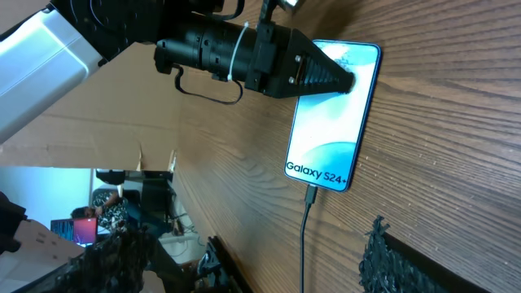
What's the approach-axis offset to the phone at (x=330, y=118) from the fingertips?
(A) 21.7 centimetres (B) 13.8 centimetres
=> A
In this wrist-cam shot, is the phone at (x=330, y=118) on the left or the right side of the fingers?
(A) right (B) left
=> A
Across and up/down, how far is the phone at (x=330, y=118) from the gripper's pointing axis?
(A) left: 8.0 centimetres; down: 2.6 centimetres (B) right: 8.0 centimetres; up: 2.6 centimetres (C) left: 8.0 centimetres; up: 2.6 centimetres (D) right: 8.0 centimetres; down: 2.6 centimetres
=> D
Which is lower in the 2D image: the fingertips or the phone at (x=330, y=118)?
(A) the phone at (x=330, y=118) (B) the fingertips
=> B
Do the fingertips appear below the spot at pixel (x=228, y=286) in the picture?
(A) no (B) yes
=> A
